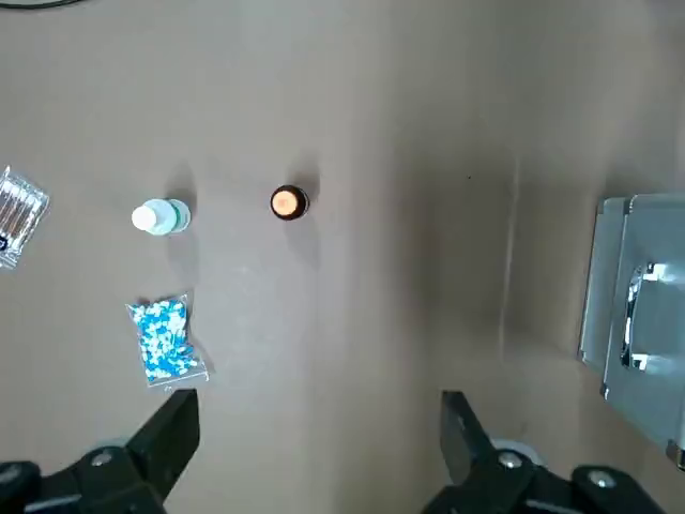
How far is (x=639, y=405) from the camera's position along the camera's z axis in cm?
43.5

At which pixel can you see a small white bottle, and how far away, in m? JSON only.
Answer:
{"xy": [162, 218], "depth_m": 0.512}

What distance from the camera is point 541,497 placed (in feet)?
0.297

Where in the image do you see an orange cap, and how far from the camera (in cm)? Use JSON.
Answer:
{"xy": [288, 203], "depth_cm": 49.5}

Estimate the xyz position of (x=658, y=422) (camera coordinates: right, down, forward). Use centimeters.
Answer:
(31.2, 15.8, 40.9)

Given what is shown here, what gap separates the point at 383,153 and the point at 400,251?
141 millimetres

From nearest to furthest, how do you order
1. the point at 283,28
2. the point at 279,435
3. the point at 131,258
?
the point at 283,28 → the point at 131,258 → the point at 279,435

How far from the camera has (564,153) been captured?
59.1cm

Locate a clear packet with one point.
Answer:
[16,210]

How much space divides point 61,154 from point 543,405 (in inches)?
31.58

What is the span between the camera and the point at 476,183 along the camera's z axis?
0.594m

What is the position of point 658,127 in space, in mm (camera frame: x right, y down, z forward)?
(450, -193, 589)

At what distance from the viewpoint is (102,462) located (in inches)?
3.75

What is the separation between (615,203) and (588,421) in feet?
1.123

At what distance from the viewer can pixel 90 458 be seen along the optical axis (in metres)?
0.096

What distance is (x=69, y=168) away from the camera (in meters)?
0.581

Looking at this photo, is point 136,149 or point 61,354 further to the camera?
point 61,354

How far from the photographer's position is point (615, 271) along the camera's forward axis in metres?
0.544

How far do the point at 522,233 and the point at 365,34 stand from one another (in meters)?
0.358

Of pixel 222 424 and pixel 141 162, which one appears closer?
pixel 141 162
